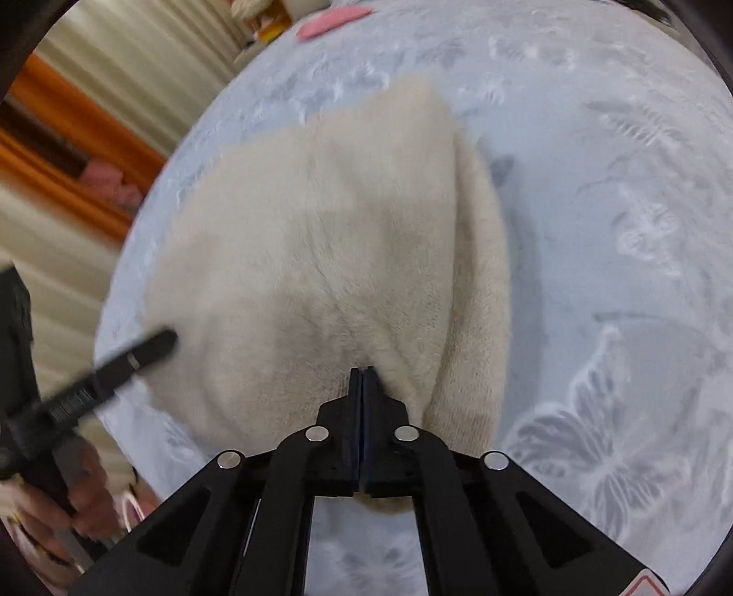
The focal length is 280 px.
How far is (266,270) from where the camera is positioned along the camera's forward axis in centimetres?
13.9

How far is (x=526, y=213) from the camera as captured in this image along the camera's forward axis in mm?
158

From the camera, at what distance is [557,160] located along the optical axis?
15.9 centimetres

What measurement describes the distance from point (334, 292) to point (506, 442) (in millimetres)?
115

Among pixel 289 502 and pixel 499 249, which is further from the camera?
pixel 499 249

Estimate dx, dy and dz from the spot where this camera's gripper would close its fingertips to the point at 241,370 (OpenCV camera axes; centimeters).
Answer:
(-6.5, -0.5, 0.2)

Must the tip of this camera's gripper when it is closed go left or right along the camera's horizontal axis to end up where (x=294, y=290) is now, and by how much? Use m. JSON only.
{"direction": "left", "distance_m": 0.035}

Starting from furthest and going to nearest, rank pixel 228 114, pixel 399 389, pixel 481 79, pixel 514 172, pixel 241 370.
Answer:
pixel 228 114
pixel 481 79
pixel 514 172
pixel 241 370
pixel 399 389

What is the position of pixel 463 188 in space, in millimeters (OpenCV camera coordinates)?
(45, -56, 120)

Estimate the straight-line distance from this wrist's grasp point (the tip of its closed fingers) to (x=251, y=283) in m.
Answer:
0.08

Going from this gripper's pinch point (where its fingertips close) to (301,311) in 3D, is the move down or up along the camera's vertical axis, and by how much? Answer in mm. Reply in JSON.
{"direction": "up", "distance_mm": 35}

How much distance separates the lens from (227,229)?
6.33 inches

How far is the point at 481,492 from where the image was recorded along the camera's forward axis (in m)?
0.06

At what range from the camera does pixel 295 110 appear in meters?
0.32

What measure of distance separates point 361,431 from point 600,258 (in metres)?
0.17

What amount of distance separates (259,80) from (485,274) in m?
0.72

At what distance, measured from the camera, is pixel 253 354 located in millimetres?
131

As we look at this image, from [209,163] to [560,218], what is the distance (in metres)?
0.47

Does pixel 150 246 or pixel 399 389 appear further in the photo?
pixel 150 246

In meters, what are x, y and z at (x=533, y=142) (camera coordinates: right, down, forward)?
(0.133, -0.133, 0.171)

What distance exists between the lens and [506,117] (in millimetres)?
188

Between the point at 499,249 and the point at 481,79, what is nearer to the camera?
the point at 499,249

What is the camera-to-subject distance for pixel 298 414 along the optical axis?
11.8 centimetres

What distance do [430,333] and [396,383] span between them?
23mm

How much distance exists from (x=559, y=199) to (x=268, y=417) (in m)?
0.22

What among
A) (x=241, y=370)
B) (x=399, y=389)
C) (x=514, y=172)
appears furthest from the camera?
(x=514, y=172)

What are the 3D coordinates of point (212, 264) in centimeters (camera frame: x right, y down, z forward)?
(-9.7, -2.7, 15.7)
